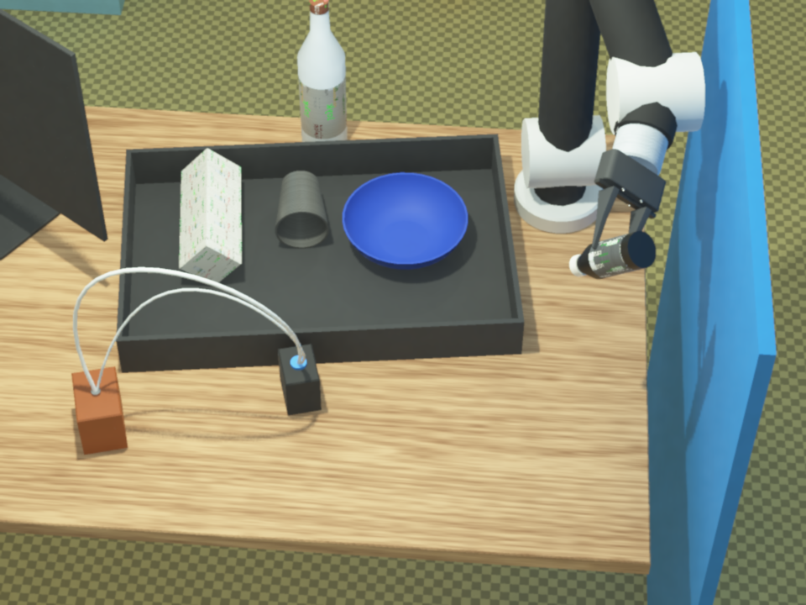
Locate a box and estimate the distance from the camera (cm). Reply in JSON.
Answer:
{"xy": [210, 217], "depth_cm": 277.2}

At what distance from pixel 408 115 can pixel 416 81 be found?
0.114 m

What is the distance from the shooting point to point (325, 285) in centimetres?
280.2

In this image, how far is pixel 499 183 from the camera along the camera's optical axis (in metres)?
2.858

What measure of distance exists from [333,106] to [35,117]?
52.6 centimetres

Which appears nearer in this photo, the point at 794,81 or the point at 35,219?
the point at 35,219

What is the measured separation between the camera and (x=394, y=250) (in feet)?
9.333

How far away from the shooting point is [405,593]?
3.262 meters

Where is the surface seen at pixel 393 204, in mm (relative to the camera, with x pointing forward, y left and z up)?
(2896, 16, 157)

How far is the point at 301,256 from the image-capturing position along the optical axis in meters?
2.841

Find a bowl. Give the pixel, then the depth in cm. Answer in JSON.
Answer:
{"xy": [405, 220], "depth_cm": 288.7}

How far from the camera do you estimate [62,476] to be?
2.568m

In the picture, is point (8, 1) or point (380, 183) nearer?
point (380, 183)

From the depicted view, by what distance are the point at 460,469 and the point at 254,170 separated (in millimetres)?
663

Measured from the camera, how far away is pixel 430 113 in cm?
408.5

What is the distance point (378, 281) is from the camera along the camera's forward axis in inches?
110.56

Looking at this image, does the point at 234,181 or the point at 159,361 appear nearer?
the point at 159,361

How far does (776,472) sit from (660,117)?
1.180 metres

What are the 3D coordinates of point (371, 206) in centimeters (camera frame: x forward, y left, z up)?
(288.4, 5.0, 15.4)
